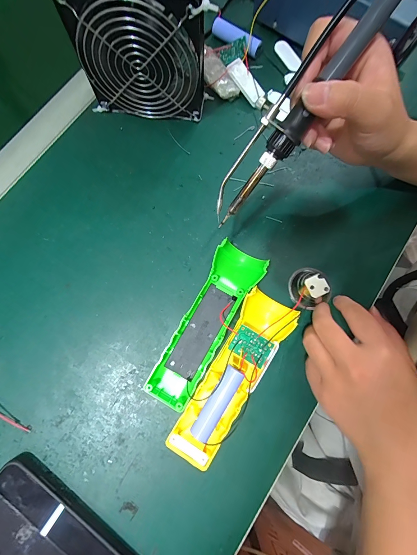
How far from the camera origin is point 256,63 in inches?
13.31

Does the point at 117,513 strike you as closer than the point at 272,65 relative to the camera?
Yes

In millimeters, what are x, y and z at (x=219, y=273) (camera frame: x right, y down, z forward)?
(11, -4, 275)

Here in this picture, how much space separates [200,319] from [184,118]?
240 millimetres

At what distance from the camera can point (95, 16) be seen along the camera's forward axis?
0.733 ft

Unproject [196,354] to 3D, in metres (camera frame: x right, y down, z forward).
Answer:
(-0.012, 0.076, 0.262)

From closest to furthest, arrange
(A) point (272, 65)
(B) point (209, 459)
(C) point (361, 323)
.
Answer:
(C) point (361, 323), (B) point (209, 459), (A) point (272, 65)

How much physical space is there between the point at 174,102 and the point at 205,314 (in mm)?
234

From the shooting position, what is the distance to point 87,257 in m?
0.29

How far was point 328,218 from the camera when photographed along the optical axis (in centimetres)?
30.4

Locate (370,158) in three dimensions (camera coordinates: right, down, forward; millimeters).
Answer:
(136, -101, 226)

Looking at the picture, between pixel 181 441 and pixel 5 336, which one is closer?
pixel 181 441

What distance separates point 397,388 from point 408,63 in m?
0.38

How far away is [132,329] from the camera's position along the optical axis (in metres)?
0.27

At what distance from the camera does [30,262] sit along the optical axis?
28.3 cm

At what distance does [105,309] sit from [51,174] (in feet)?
0.56

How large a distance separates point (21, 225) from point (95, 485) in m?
0.27

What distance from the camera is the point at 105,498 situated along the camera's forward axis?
241mm

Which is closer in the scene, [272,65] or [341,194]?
[341,194]

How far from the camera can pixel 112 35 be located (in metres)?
0.24

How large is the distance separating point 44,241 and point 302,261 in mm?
281

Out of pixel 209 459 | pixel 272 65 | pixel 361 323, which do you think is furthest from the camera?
pixel 272 65

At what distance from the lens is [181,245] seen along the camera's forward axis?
11.53 inches
